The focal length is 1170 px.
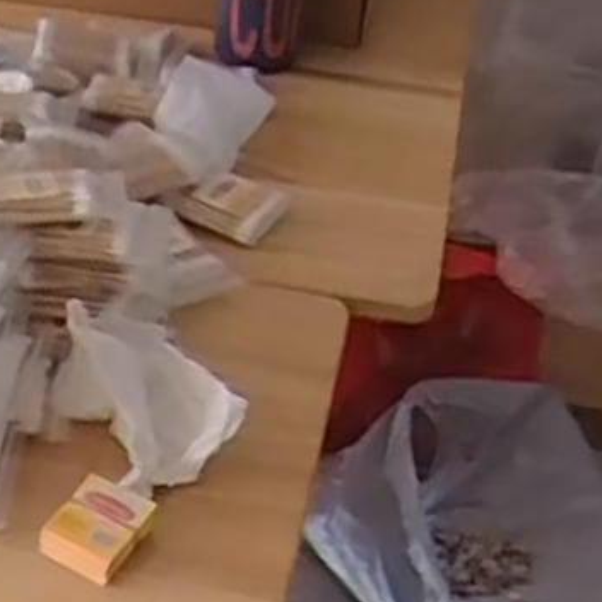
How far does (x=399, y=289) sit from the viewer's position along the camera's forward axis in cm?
74.3

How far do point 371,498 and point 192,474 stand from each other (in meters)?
0.45

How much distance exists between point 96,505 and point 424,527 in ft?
1.63

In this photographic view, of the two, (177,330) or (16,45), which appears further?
(16,45)

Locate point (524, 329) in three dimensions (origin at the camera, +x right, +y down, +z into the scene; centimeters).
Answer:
(22.3, 2.9, 121.8)

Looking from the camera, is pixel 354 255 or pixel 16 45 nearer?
pixel 354 255

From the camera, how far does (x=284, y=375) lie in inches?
27.33

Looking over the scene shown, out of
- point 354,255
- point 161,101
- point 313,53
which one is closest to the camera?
point 354,255

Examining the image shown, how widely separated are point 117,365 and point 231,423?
7.5cm

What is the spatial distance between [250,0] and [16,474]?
1.517ft

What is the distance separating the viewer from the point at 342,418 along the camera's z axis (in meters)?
1.19

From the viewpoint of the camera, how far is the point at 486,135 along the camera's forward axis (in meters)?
1.18

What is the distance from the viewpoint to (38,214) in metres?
0.64

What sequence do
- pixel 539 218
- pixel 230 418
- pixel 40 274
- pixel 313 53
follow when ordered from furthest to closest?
1. pixel 539 218
2. pixel 313 53
3. pixel 40 274
4. pixel 230 418

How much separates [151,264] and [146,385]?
0.08 m

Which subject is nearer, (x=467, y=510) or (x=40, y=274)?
(x=40, y=274)

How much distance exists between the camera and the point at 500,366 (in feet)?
4.16

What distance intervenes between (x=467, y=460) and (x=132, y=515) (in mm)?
503

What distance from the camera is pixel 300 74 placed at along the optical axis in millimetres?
951

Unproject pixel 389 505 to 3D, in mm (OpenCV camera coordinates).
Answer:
(76, 178, 1031)

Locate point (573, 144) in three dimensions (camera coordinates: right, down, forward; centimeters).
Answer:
(25.0, -14.5, 112.9)

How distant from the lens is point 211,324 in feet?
2.33

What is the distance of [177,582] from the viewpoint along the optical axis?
22.52 inches
